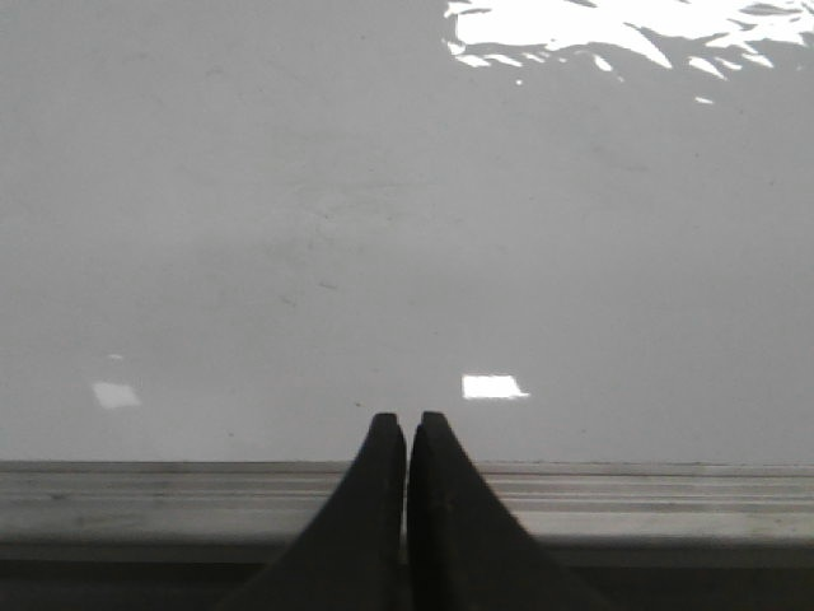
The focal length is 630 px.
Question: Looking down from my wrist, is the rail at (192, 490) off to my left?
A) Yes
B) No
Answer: A

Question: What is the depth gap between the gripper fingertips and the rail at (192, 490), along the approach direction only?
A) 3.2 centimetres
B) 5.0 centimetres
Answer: B

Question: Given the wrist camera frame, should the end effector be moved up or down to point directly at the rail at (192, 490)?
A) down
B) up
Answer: A

